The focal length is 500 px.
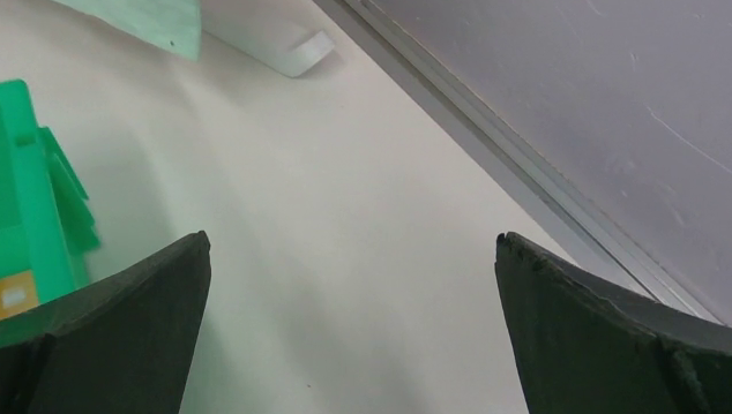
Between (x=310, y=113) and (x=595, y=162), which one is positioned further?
(x=595, y=162)

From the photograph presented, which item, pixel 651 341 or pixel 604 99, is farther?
pixel 604 99

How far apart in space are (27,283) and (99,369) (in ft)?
0.57

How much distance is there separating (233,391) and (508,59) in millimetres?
286

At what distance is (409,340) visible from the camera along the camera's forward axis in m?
0.23

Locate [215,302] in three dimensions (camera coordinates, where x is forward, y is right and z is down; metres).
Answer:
(0.233, -0.070, 0.044)

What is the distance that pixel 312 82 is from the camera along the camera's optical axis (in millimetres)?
326

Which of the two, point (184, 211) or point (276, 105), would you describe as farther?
point (276, 105)

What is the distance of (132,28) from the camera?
0.25 meters

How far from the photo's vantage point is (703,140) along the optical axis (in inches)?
10.87

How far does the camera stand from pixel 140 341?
0.10 m

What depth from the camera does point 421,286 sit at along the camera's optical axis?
9.84 inches

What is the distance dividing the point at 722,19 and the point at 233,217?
263mm

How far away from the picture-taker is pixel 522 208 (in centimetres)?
28.4

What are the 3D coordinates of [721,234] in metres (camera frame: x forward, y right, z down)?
(0.293, 0.206, 0.016)

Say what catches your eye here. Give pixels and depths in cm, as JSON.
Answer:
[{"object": "side wall", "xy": [620, 45], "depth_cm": 28.9}]

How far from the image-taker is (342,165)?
0.29 meters

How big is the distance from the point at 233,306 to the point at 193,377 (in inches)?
1.38
